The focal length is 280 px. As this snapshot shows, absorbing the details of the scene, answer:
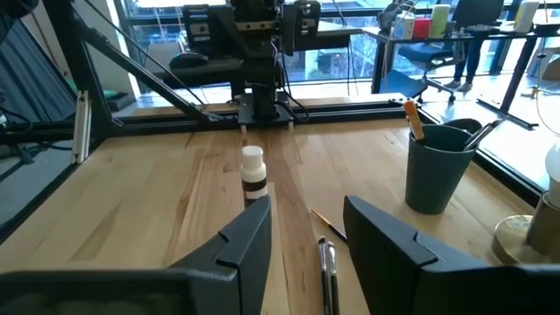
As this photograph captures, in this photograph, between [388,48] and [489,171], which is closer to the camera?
[489,171]

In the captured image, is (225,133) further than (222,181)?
Yes

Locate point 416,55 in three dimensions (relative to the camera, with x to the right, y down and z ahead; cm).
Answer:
(146.3, -113.2, 313.7)

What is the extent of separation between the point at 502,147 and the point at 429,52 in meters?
1.370

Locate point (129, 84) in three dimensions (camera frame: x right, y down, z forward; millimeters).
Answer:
(-1836, -856, 3311)

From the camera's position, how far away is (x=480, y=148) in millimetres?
521

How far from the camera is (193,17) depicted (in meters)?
0.354

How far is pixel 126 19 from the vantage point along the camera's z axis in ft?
10.462

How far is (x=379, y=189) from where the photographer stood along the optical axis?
1.464ft

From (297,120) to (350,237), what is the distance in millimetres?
577

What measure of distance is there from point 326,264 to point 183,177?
11.52 inches

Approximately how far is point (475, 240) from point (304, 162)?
0.281 metres

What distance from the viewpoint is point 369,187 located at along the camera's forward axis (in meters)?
0.451

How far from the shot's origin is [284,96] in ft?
2.310

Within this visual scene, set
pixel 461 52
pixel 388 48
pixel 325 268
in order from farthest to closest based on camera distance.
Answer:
pixel 461 52 → pixel 388 48 → pixel 325 268

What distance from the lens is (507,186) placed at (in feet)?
1.452

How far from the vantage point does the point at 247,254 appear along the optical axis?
0.063 metres

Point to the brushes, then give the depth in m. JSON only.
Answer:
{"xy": [332, 262], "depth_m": 0.324}
